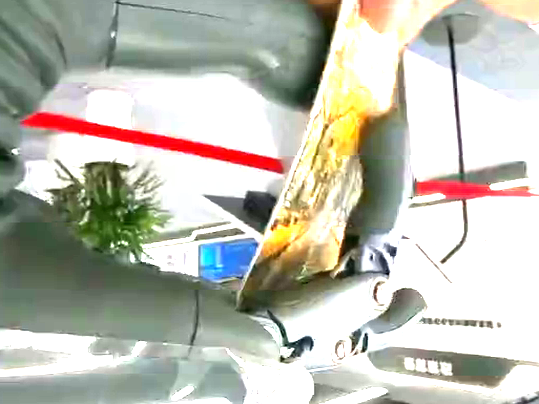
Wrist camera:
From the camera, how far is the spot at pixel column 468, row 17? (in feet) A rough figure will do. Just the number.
7
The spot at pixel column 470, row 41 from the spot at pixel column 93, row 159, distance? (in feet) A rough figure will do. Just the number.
8
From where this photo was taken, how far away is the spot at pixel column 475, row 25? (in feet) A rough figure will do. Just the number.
7
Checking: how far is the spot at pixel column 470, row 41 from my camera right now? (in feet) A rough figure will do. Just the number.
7
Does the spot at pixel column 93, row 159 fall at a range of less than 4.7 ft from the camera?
Nope.
